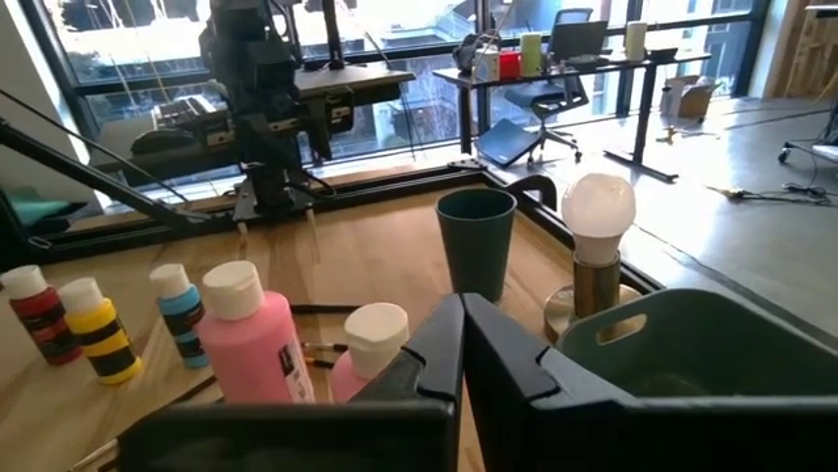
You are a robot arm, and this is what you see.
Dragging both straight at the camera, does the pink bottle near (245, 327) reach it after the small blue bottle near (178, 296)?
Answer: No.
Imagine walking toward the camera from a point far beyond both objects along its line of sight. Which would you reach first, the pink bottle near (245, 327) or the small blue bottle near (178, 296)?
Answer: The small blue bottle.
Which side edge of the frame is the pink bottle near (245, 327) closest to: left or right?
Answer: Left.
